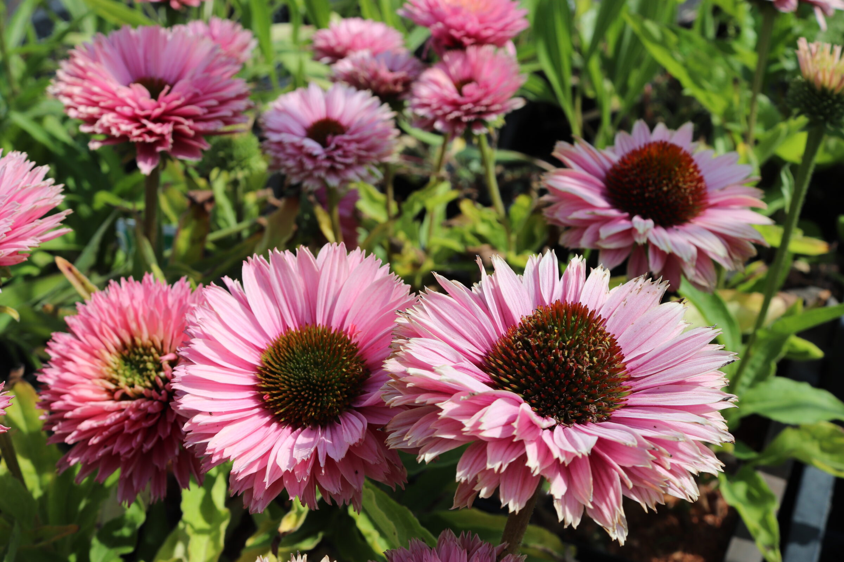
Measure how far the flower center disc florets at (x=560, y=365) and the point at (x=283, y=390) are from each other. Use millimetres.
73
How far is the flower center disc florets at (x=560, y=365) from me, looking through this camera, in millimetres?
196
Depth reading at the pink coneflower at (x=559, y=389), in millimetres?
195
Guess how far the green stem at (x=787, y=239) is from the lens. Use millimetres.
294
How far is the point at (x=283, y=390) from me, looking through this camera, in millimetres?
213
